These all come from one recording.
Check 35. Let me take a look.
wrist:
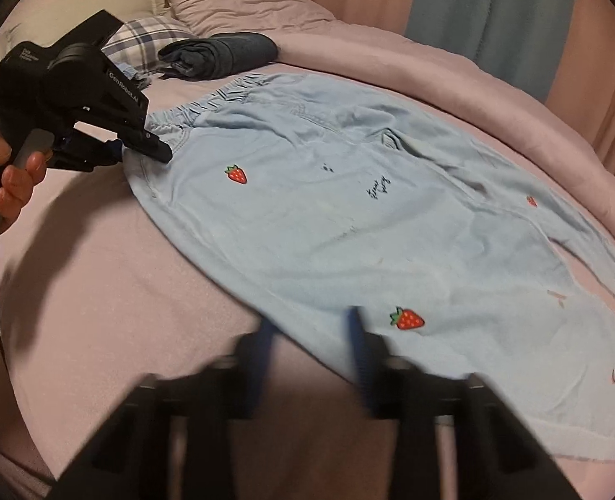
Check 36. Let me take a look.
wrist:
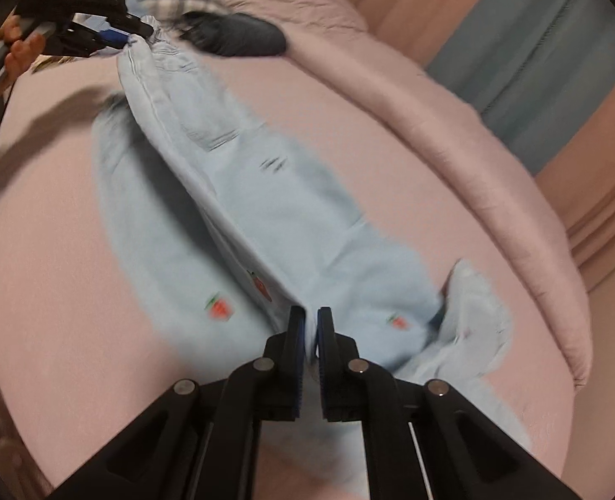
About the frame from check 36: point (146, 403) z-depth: 103 mm.
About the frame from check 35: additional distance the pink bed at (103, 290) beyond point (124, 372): 24 mm.
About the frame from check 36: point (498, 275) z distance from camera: 338 mm.
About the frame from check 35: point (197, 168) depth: 177 mm.
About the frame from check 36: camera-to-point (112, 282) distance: 128 mm.
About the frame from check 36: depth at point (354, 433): 136 mm.
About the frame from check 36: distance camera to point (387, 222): 269 mm.
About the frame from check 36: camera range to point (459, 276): 265 mm.
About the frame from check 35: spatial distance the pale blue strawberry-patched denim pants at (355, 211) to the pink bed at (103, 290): 162 mm.
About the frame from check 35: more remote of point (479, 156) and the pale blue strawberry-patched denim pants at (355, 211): Point (479, 156).
